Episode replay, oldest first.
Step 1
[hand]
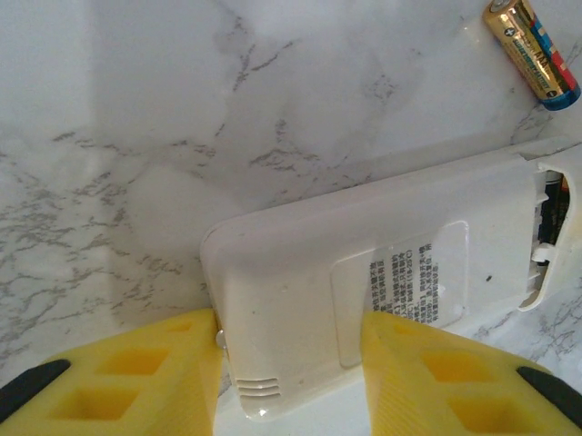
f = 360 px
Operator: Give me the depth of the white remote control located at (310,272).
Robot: 0.079 m
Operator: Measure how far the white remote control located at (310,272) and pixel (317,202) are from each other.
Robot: 0.018 m
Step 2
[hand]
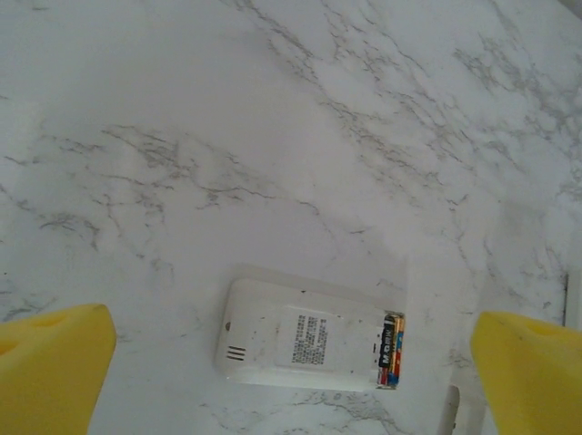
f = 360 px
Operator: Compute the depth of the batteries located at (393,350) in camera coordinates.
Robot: 0.234 m
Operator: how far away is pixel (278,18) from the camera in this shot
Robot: 0.243 m
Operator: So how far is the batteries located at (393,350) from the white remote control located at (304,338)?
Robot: 0.072 m
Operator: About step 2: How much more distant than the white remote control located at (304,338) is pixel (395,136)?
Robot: 0.082 m
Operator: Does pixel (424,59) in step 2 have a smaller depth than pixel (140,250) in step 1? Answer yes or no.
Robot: no
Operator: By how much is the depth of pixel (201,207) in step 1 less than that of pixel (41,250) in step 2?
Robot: 0.078 m
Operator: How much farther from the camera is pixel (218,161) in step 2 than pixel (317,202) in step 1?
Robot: 0.120 m
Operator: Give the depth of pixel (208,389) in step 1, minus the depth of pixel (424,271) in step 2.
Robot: -0.193 m
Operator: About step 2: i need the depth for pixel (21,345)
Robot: 0.070 m
